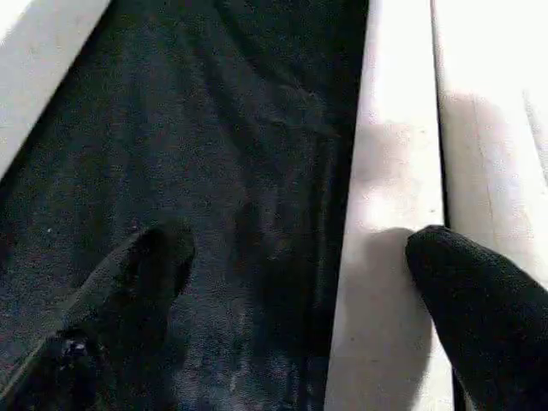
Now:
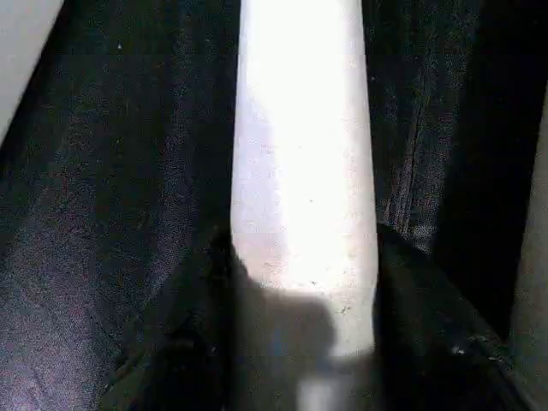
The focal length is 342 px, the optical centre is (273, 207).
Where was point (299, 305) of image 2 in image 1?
out of view
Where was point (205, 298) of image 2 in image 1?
on the gripper
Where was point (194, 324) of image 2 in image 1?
on the gripper
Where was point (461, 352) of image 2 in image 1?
on the gripper
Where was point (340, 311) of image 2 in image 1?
out of view
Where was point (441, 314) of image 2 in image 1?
on the gripper
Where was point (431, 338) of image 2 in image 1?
on the gripper
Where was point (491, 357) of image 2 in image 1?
on the gripper
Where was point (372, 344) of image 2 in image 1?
out of view
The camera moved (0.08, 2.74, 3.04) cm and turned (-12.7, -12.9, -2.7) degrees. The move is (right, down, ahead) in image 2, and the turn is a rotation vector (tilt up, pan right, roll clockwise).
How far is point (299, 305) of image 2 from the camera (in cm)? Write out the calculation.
Match in image 1: out of view, so can't triangulate
Estimated depth: about 8.2 cm
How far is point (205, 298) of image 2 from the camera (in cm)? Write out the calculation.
Match in image 1: it moves with the camera, so can't triangulate
Estimated depth: about 7.5 cm
